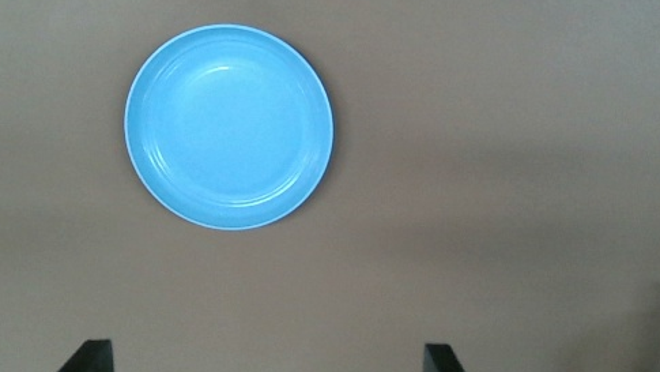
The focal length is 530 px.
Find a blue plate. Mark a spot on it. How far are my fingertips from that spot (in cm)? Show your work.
Where the fingertips would meet: at (273, 356), depth ≈ 16.4 cm
Blue plate: at (227, 121), depth ≈ 51.8 cm
Forward = object depth - fingertip depth = 51.8 - 16.4 = 35.4 cm
Right of the fingertips ≈ -6.8 cm
Down from the fingertips ≈ -10.1 cm
Distance = √(forward² + right² + down²) = √(35.4² + (-6.8)² + (-10.1)²) = 37.4 cm
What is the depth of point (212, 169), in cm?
52.8
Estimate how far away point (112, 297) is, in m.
0.569
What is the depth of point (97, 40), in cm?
50.5
